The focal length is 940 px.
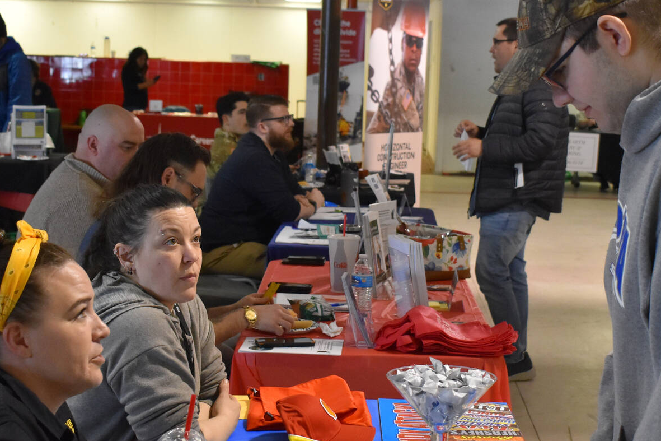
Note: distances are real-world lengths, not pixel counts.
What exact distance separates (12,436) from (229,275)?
333 centimetres

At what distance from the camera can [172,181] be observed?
11.0 ft

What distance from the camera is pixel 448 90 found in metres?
13.6

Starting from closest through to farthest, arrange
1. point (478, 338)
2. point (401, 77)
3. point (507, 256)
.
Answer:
point (478, 338), point (507, 256), point (401, 77)

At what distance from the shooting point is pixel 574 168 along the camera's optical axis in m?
9.30

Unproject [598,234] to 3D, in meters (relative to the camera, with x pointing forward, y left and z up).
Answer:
(9.13, -2.67, -0.14)

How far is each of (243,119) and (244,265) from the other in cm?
230

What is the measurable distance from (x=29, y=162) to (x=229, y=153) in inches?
69.1

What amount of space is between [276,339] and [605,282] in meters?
1.61

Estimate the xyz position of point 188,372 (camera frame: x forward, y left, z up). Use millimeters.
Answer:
(2114, 315, -340)

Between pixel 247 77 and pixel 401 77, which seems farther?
pixel 247 77

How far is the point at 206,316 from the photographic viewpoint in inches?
101

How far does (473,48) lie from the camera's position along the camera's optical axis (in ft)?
44.1

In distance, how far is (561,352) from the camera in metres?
5.15

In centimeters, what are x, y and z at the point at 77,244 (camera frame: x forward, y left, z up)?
(349, 92, -9)

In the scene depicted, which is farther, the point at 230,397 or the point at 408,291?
the point at 408,291

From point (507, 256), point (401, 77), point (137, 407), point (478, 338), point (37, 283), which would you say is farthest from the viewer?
point (401, 77)

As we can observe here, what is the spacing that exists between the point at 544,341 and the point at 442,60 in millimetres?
8571

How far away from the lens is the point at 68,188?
140 inches

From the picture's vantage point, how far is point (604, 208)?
11050 millimetres

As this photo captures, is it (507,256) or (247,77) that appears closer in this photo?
(507,256)

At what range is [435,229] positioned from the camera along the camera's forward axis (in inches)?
154

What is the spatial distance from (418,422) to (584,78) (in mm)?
1171
